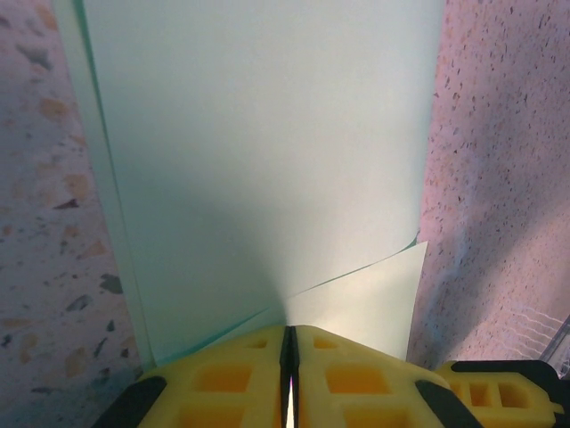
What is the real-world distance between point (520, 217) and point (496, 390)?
0.377 feet

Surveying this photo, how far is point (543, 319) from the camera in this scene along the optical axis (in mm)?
363

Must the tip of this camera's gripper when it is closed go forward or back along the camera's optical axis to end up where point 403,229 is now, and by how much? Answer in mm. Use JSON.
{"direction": "forward", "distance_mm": 28}

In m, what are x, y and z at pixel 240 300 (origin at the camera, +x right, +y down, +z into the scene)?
(-0.010, 0.020, 0.081)

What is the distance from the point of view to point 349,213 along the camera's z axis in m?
0.099

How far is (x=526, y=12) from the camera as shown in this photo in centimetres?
14.0

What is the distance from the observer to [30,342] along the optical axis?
5.4 cm

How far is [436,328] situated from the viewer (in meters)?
0.167

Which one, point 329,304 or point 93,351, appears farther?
point 329,304

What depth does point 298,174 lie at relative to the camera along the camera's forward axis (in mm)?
82

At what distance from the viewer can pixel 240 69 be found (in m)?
0.065

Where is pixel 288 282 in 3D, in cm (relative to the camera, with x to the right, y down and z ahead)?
(0.1, 1.8, 9.0)

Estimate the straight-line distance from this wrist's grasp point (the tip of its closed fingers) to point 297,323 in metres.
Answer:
0.006

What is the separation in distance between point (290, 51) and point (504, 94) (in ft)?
0.395

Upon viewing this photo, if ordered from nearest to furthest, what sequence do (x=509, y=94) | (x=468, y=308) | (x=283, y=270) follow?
(x=283, y=270), (x=509, y=94), (x=468, y=308)

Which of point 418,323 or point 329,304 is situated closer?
point 329,304

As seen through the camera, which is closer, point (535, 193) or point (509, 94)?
point (509, 94)

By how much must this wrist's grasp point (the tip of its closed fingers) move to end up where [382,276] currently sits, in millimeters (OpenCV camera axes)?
(33, -12, 27)

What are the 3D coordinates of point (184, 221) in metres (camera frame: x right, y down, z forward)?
(-0.019, 0.002, 0.066)

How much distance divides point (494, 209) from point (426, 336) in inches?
2.91

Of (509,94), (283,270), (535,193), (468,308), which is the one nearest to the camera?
(283,270)

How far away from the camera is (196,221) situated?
6.8cm

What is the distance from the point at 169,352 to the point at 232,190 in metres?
0.036

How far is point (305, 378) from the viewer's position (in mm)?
63

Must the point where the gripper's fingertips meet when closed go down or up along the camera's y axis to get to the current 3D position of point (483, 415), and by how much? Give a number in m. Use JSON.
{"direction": "down", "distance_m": 0.044}

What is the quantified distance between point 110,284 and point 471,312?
0.198 metres
